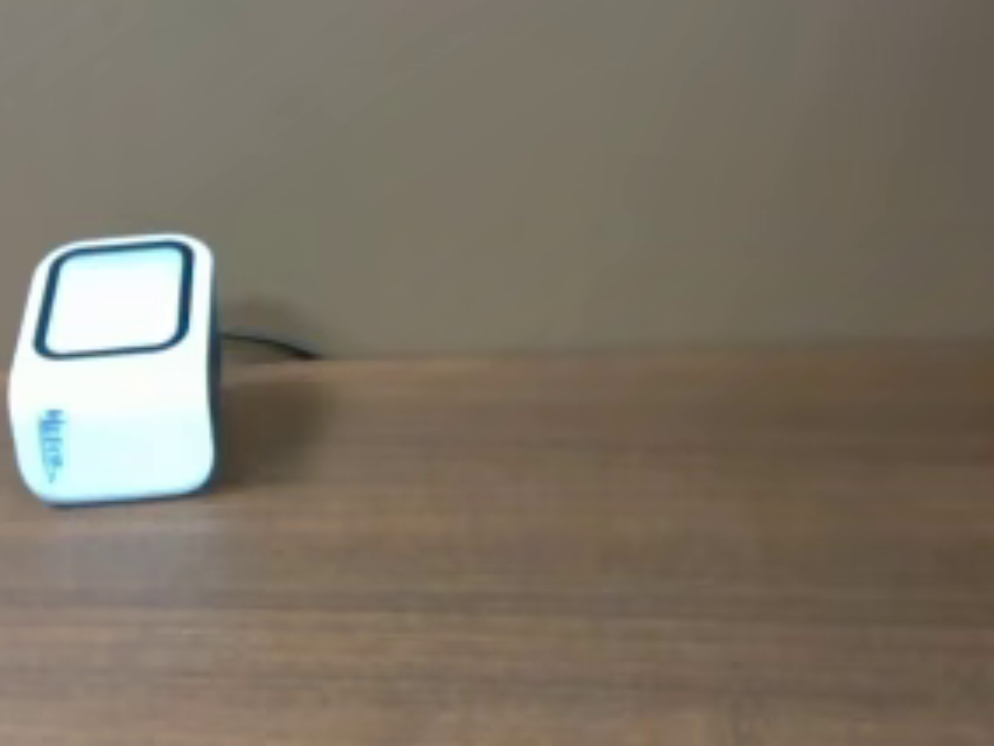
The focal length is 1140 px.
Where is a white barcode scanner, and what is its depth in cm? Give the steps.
Position in the image: (117, 362)
Endpoints: (12, 369), (218, 369)
Span in the image = 218 − 12 = 206 px
True span ≈ 9.4 cm
Distance from the camera = focal length × true span ÷ span in the image = 1140 × 9.4 ÷ 206 = 52.0 cm
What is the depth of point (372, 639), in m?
0.416
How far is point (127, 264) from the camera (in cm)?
56.2
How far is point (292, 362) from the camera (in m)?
0.647
